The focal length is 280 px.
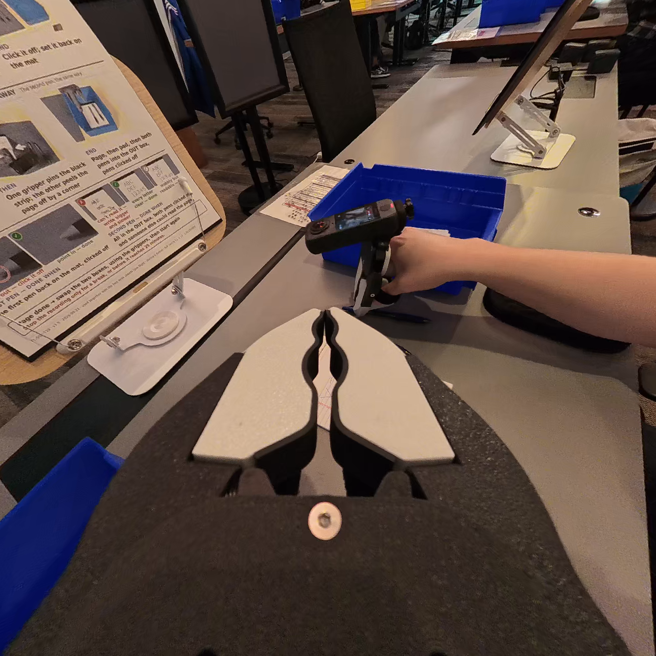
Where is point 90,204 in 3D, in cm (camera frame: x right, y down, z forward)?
(-26.9, -14.0, 31.1)

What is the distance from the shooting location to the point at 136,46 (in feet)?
2.445

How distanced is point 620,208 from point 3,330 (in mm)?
972

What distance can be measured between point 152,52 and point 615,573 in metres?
1.350

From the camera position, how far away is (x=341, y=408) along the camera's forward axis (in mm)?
76

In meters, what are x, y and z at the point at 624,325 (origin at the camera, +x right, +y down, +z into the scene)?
(0.346, -0.003, 0.322)

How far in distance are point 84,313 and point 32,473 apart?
24.2 centimetres

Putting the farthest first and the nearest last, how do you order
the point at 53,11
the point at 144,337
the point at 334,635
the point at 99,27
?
the point at 99,27 → the point at 144,337 → the point at 53,11 → the point at 334,635

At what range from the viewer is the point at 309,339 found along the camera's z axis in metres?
0.104

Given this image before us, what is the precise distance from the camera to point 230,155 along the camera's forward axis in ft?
9.443

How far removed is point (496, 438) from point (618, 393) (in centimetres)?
41.5

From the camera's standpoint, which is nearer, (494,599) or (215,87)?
(494,599)

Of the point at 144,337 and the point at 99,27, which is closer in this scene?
the point at 144,337

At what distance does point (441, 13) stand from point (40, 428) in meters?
7.544

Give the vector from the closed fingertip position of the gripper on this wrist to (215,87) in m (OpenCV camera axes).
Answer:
(-0.295, -0.624, 0.580)

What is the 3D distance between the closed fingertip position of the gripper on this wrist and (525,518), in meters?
0.108

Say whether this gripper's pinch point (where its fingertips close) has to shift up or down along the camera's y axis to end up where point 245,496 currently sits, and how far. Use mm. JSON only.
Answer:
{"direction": "down", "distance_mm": 40}

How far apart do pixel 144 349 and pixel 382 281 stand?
410mm

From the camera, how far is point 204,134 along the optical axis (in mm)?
3386

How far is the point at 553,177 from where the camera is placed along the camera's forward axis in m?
0.686

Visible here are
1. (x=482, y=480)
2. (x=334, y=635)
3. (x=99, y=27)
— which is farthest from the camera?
(x=99, y=27)

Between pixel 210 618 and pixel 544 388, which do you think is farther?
pixel 544 388

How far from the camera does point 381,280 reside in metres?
0.354

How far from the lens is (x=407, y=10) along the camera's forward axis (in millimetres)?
3306

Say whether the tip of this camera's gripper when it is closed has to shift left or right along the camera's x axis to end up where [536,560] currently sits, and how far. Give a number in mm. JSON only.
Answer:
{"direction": "right", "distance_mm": 38}

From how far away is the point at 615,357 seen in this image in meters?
0.365

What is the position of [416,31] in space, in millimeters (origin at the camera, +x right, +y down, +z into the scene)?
(1419, -4758, 4423)
